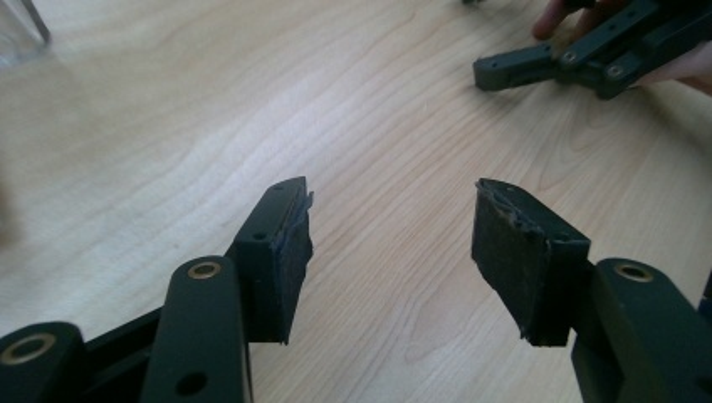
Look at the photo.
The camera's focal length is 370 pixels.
Looking through the camera, point [403, 382] is about 15.6 centimeters away.
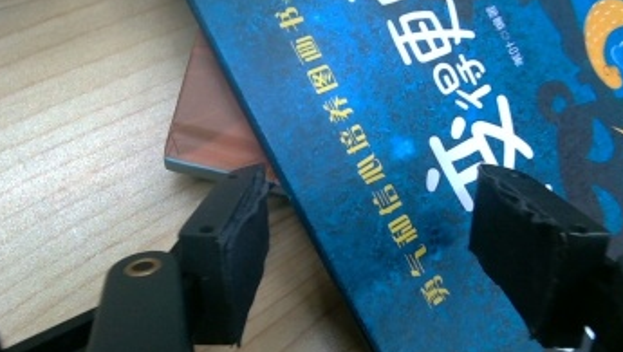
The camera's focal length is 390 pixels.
Looking through the camera, point [76, 185] is about 11.3 centimeters away.
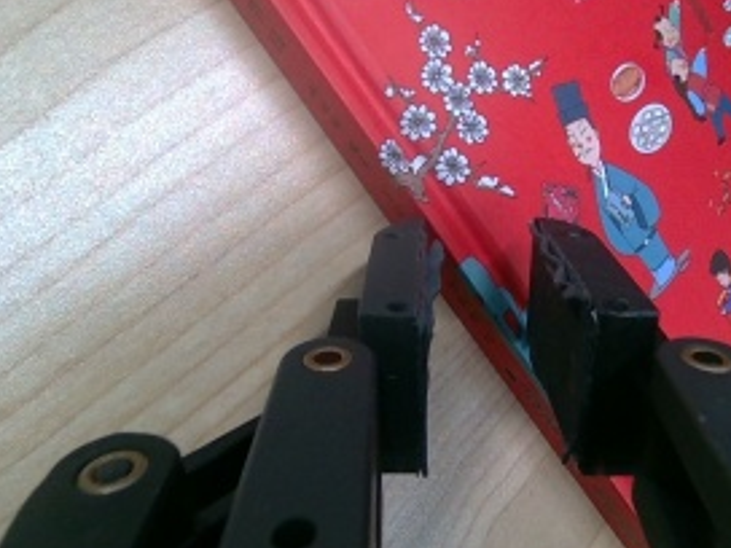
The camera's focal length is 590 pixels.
Looking through the camera, point [339, 339] is about 7.1 centimeters away.
